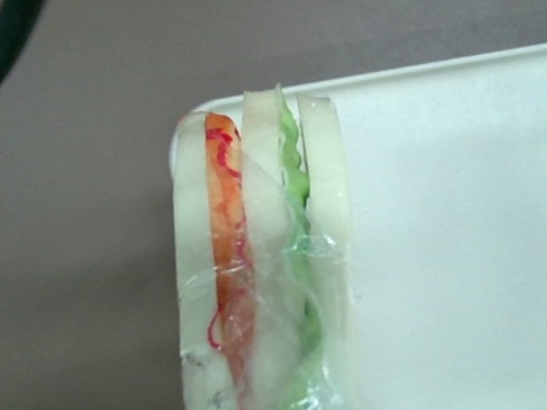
Query: How far back from the lens is point [17, 32] (inches)? Round it.
Result: about 12 in
Query: Camera-to-point [72, 97] range (inches)? Round it.
Result: about 12 in
Query: Let me know the depth of the sandwich at [266, 317]. I need it in inches. Round it.
Result: about 4 in
